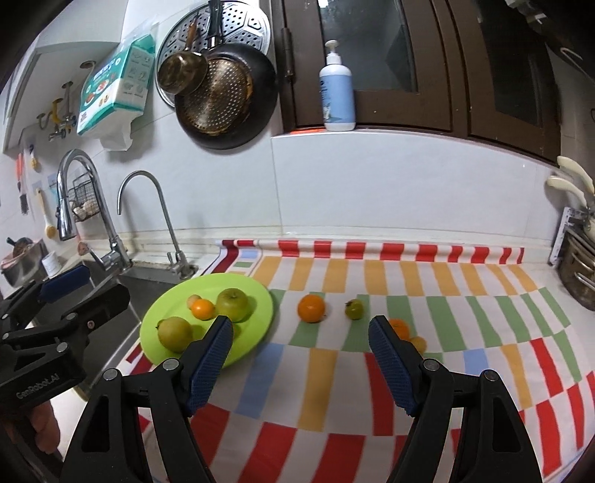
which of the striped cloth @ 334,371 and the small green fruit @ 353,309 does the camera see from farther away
the small green fruit

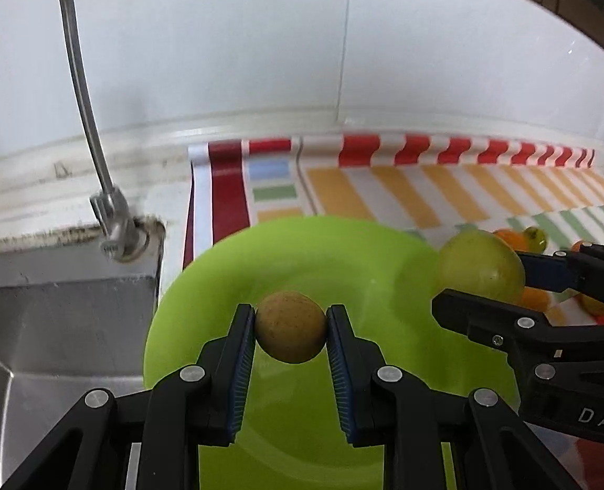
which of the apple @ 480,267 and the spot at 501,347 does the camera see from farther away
the apple @ 480,267

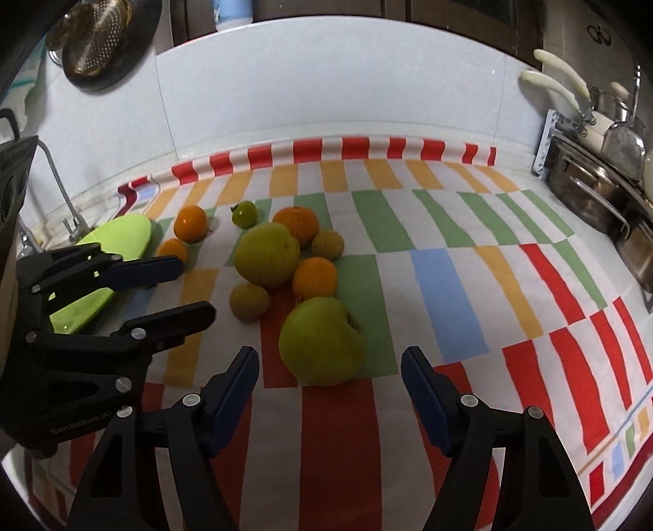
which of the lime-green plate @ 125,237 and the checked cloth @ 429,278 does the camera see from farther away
the lime-green plate

